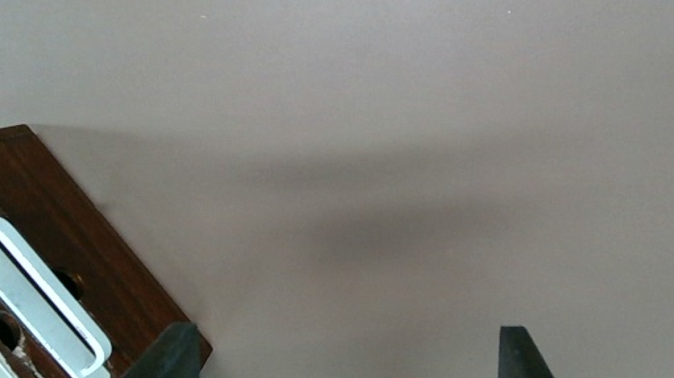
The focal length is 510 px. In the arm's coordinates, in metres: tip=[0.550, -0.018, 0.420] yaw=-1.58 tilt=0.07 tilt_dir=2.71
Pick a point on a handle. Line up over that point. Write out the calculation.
Handle: at (30, 302)
Going straight down, the gripper lands at: (380, 105)
Gap right in the picture ≈ -0.302 m
Gap up in the picture ≈ -0.145 m
Picture right, in the arm's axes = (cos(yaw), sin(yaw)) = (cos(-1.58), sin(-1.58)) = (-0.009, -1.000)
Picture up, in the arm's axes = (-sin(yaw), cos(yaw)) = (1.000, -0.009)
Move = gap right * picture right + gap up * picture up = -0.302 * (-0.009, -1.000) + (-0.145) * (1.000, -0.009) = (-0.142, 0.303) m
New position = tip + move = (0.550, -0.018) + (-0.142, 0.303) = (0.408, 0.285) m
Distance to move = sqrt((-0.142)^2 + 0.303^2) = 0.335 m
Lined up before the move (within 0.02 m)? 0.335 >= 0.02, so no
